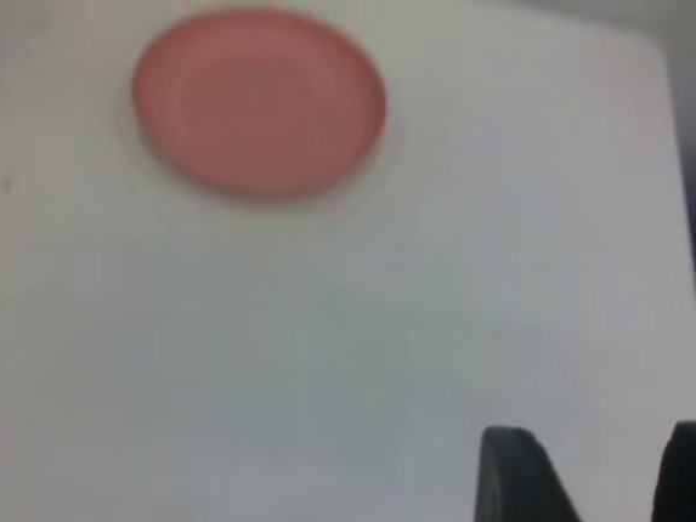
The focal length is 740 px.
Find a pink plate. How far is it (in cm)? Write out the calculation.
Position in the image: (260, 102)
Edge pixels: (134, 103), (385, 103)
Span in pixels = 385 - 134 = 251 px
Actual span ≈ 20.4 cm
Distance = focal length × actual span / span in pixels = 740 × 20.4 / 251 = 60.1 cm
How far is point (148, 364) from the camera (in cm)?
48.2
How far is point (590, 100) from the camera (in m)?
0.658
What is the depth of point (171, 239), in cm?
53.6
